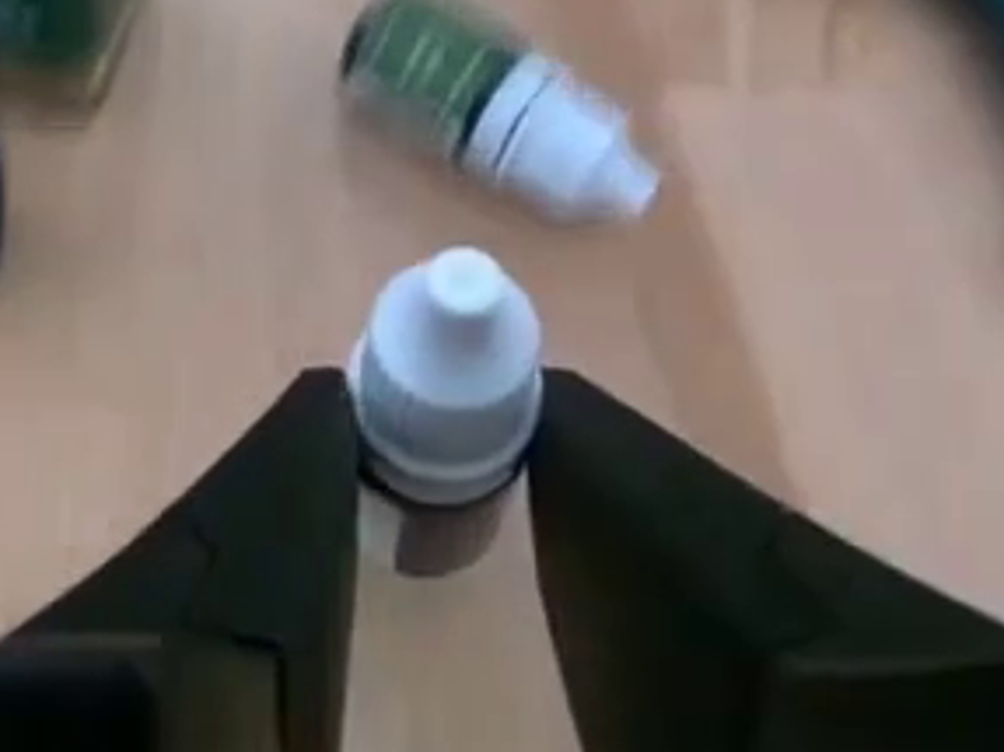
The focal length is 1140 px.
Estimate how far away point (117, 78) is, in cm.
17.5
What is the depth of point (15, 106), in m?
0.17
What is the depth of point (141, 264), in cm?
15.4
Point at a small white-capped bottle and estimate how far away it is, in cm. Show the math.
Location: (446, 372)
Edges: (355, 412), (536, 412)
Apparent size = 536 - 355 = 181 px
Physical size ≈ 1.5 cm
Depth = focal length · physical size / apparent size = 1140 · 1.5 / 181 = 9.4 cm
